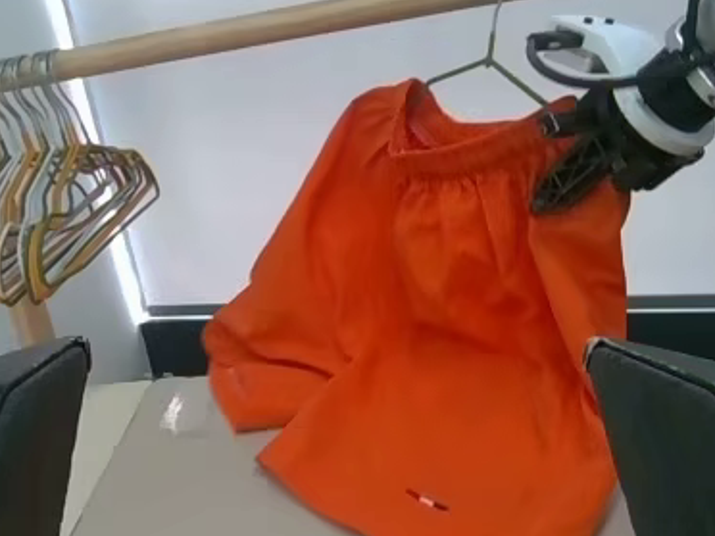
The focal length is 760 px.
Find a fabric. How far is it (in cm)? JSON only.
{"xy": [410, 327], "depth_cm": 65.7}
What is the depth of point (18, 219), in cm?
72.0
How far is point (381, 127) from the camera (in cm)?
63.7
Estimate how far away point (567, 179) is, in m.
0.518
